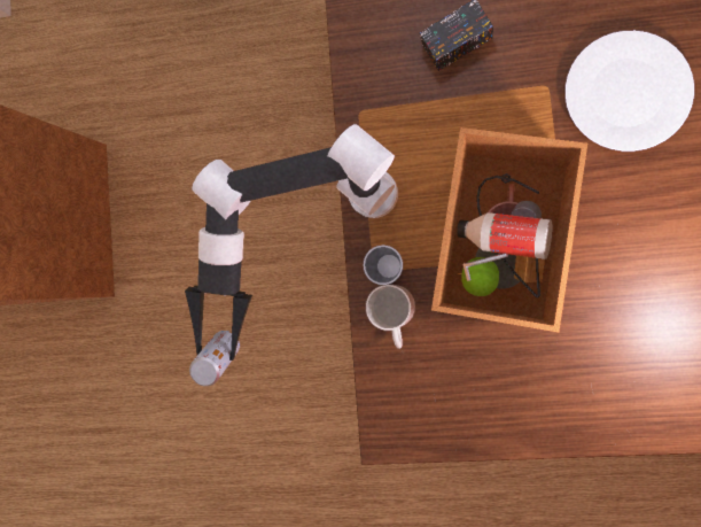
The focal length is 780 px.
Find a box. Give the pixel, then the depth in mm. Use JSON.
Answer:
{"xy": [457, 35], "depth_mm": 1411}

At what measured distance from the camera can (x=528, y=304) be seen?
1.445 meters

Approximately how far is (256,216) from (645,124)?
49.30 inches

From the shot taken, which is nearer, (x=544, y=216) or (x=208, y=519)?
(x=544, y=216)

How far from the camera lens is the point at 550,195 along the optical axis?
1444 millimetres

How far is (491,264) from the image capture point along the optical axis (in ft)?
4.366

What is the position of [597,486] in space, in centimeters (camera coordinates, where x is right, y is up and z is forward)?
(67.6, -61.0, 217.7)

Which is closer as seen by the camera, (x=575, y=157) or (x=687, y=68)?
(x=575, y=157)

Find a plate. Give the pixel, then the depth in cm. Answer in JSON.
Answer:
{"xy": [629, 91], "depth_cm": 142.6}

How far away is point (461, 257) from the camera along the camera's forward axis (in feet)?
4.813

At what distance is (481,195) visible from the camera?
1.464 metres

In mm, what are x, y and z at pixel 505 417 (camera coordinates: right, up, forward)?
(285, -282, 1451)

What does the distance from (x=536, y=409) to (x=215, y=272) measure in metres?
0.637

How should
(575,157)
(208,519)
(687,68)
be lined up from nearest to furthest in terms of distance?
(575,157) → (687,68) → (208,519)

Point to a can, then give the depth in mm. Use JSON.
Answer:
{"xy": [212, 359], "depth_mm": 1303}

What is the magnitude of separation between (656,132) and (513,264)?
0.359 m

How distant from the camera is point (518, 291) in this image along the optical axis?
1.449 metres

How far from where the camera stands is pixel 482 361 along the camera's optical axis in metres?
1.460

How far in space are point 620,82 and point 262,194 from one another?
0.700m

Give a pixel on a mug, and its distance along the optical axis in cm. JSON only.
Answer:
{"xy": [390, 309], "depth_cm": 148.6}

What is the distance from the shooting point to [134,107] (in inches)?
95.70
